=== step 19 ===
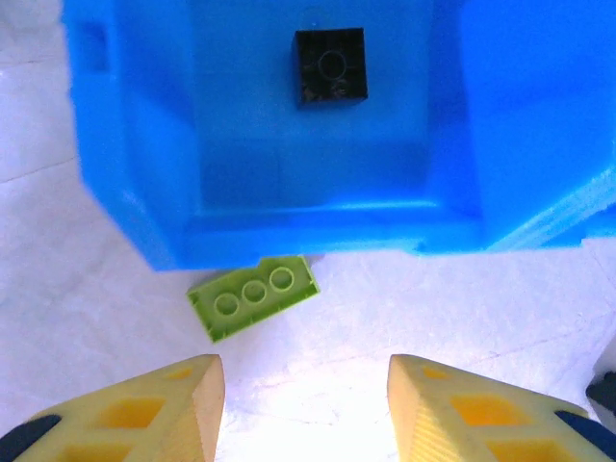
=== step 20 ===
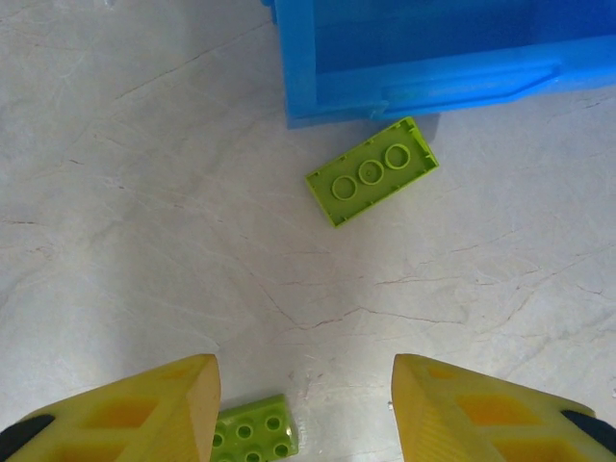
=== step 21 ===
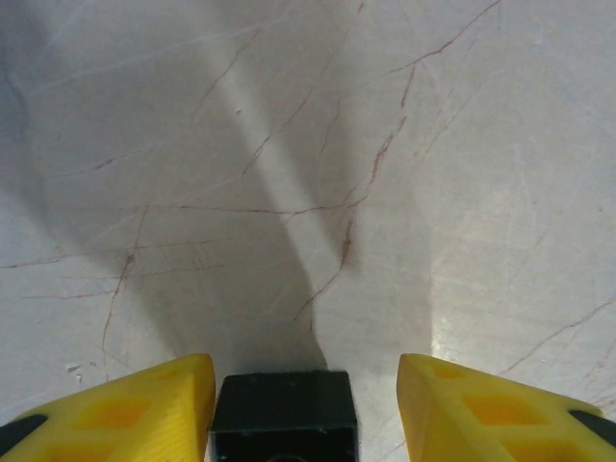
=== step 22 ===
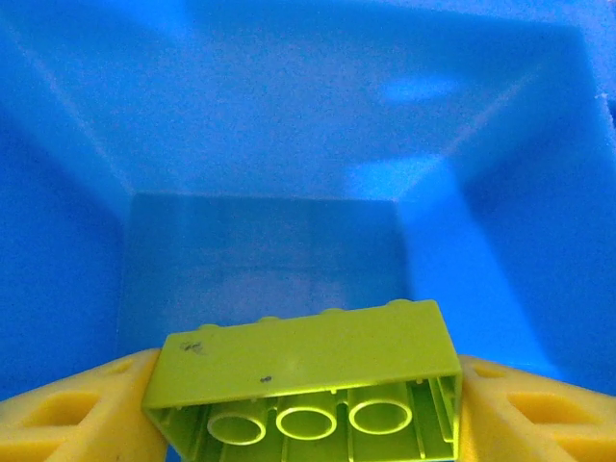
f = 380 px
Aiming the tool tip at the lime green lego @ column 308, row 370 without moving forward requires 0 millimeters to the right and 16 millimeters up.
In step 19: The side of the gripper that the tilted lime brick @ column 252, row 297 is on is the left.
